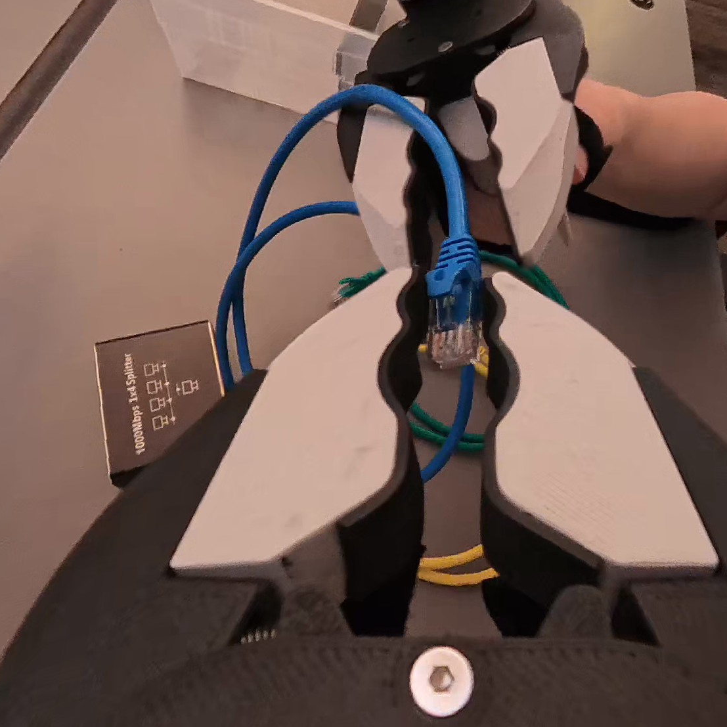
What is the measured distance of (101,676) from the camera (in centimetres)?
6.3

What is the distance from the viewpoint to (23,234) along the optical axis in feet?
1.291

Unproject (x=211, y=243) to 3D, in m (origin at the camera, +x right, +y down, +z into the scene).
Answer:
(-0.104, -0.092, 0.401)

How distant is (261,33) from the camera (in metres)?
0.381

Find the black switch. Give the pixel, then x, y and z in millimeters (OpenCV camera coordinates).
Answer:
(159, 399), at (-110, 16, 330)

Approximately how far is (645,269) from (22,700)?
0.471 m

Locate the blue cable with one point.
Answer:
(259, 199)

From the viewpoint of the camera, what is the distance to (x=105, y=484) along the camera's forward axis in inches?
13.38

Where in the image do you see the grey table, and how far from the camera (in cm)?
(33, 228), 39.5 cm

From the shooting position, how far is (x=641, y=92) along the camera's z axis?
1.655 ft

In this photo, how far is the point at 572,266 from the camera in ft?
1.368

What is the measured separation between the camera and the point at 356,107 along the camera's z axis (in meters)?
0.203

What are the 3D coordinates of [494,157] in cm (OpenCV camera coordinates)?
(4.1, -6.4, 15.2)

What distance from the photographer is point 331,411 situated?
0.089m
